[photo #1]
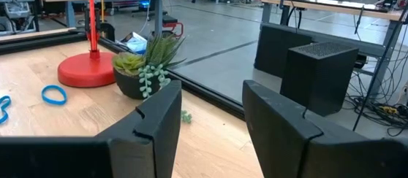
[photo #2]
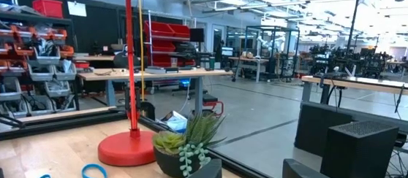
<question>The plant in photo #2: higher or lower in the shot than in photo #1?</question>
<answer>lower</answer>
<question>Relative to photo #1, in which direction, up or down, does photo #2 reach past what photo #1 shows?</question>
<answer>up</answer>
